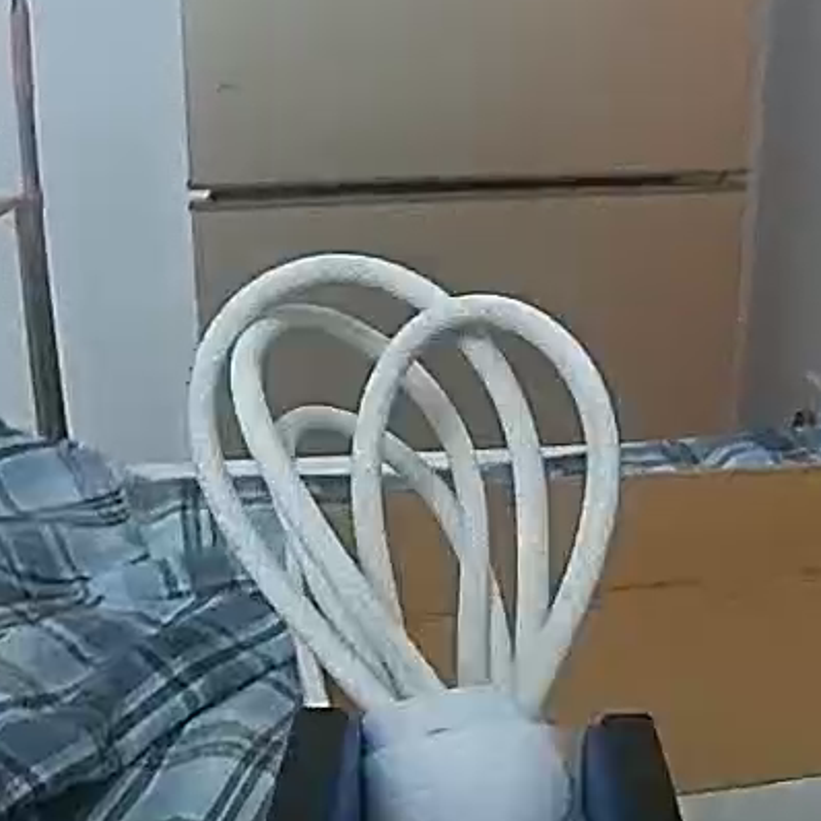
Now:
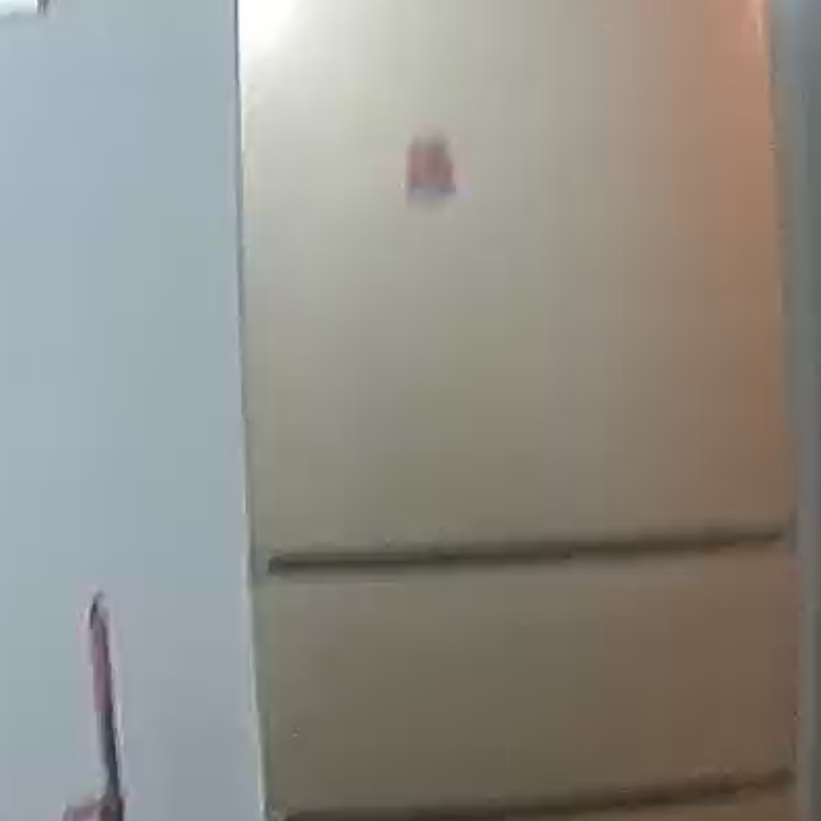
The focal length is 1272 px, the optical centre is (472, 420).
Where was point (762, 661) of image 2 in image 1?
[717, 51]
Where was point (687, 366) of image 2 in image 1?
out of view
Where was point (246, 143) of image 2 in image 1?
out of view
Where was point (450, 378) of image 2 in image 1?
out of view
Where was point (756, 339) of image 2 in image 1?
out of view
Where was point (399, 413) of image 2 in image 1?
out of view
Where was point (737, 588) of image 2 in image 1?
out of view
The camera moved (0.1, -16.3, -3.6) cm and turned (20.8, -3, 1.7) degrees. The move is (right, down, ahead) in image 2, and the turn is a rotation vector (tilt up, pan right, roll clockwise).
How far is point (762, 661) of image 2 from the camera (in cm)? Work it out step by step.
In image 1: (717, 51)
Lens distortion: too large to triangulate
Estimated depth ≈ 120.2 cm
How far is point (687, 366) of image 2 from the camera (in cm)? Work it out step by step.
In image 1: out of view, so can't triangulate
Estimated depth ≈ 119.1 cm
